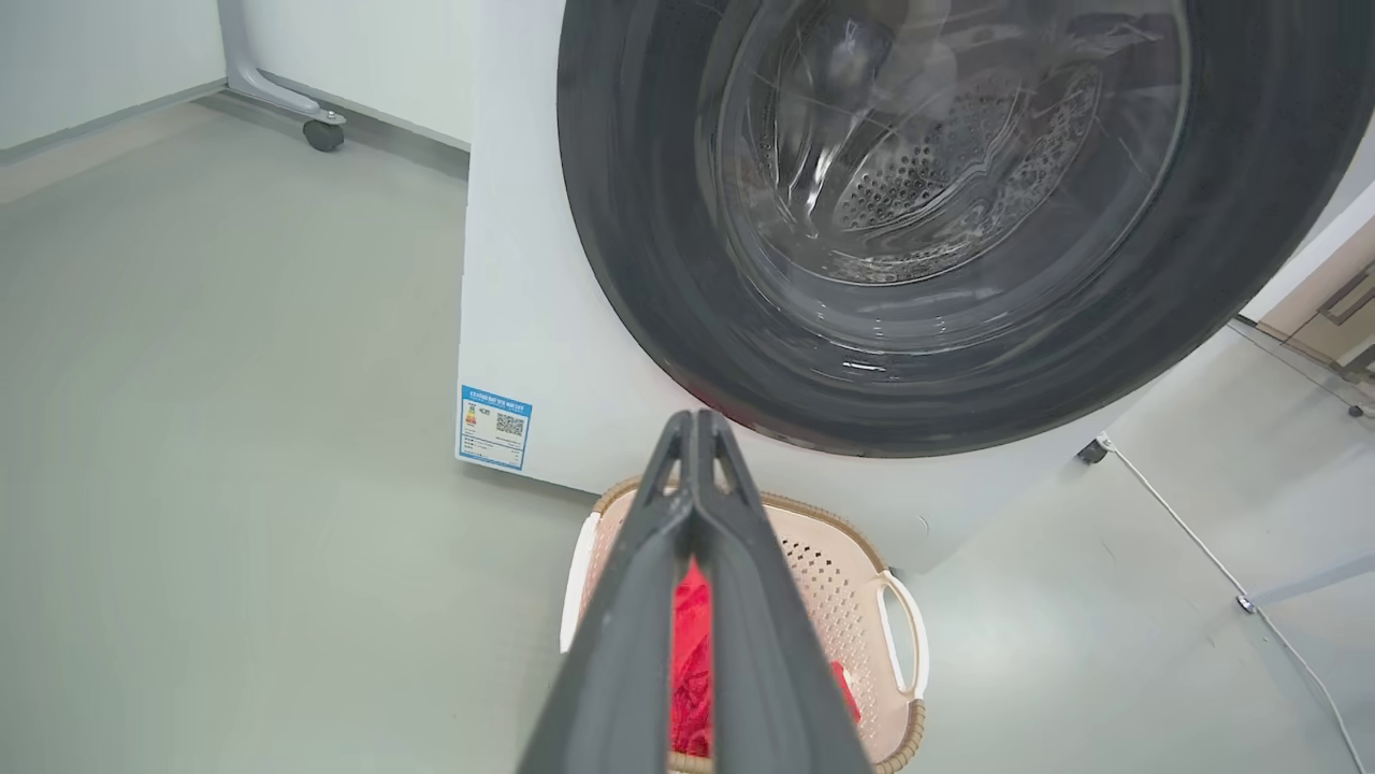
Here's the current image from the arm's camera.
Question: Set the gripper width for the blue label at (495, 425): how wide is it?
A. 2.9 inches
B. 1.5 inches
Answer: A

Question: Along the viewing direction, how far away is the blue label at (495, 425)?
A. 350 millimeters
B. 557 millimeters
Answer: B

